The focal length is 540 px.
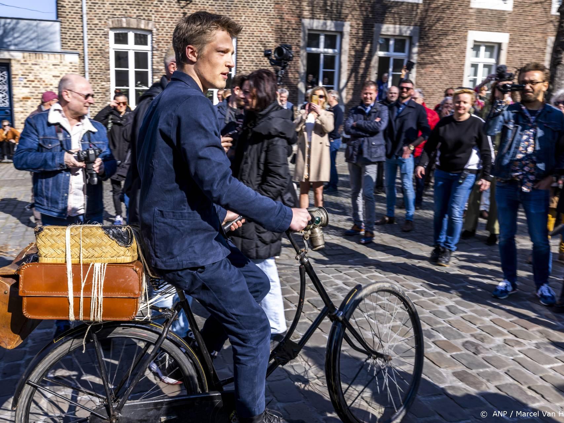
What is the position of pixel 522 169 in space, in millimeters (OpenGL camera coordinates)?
(2197, 385, -5013)

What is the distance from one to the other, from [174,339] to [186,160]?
904 millimetres

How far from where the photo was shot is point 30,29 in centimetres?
1535

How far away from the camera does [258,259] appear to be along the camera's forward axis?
3.82 metres

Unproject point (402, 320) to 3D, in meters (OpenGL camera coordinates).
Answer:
(0.72, -0.65, -3.29)

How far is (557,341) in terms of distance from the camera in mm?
4392

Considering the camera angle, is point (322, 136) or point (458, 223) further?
point (322, 136)

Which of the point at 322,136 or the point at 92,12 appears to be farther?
the point at 92,12

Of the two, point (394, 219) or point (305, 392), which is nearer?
point (305, 392)

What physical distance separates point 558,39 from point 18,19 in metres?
13.8

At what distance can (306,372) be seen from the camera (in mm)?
3677

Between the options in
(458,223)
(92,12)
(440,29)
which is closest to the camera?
(458,223)

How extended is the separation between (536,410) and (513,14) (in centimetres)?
2009

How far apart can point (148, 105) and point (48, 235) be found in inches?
86.1

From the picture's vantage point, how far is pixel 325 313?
9.43 ft

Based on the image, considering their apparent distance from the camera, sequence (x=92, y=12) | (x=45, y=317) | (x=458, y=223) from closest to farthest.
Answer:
(x=45, y=317) → (x=458, y=223) → (x=92, y=12)

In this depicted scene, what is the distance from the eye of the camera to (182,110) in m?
2.13

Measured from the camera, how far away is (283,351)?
9.28ft

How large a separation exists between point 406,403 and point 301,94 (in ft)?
52.4

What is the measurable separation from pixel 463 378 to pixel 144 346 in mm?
2264

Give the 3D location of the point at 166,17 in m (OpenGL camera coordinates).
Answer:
(-3.54, 5.94, -16.55)

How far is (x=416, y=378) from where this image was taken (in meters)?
3.22

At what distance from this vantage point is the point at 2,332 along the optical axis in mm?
2361
